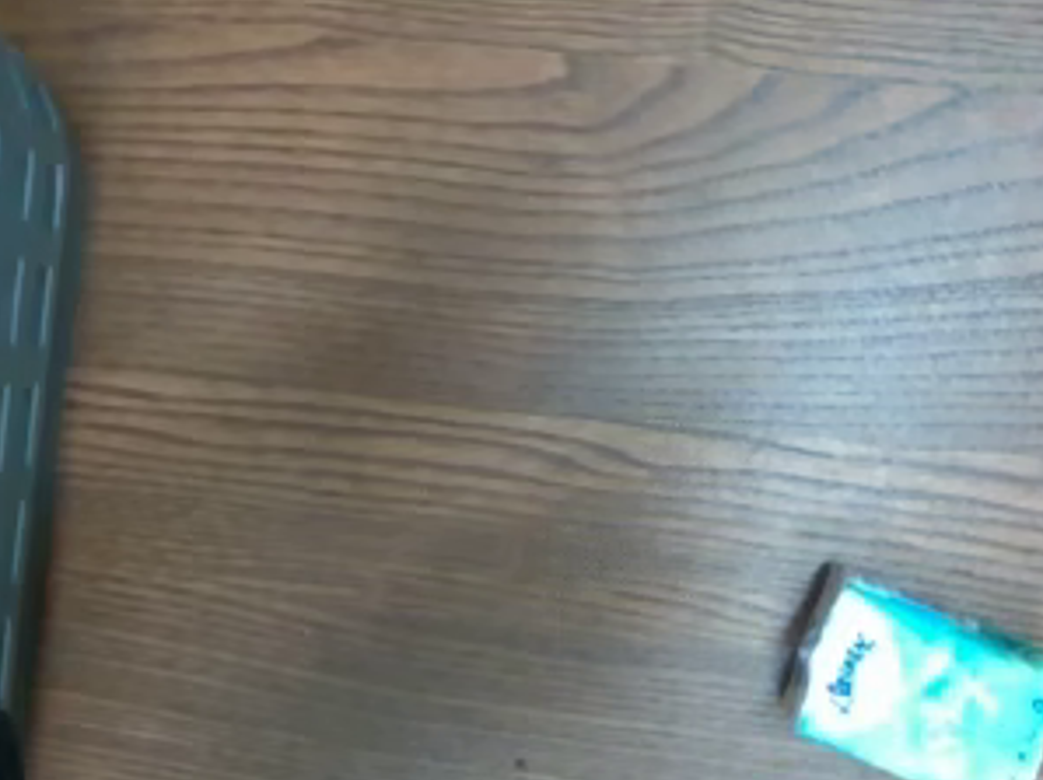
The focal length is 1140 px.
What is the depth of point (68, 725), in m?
0.393
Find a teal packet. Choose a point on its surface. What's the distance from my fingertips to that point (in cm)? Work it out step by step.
Where the fingertips would meet: at (523, 752), depth ≈ 9.5 cm
Teal packet: at (922, 694), depth ≈ 34.3 cm
Ahead = object depth - fingertip depth = 34.3 - 9.5 = 24.8 cm
Right of the fingertips ≈ 11.8 cm
Down from the fingertips ≈ 7.0 cm
Total distance = sqrt(ahead^2 + right^2 + down^2) = sqrt(24.8^2 + 11.8^2 + 7.0^2) = 28.3 cm
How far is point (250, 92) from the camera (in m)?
0.394
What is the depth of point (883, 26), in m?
0.378
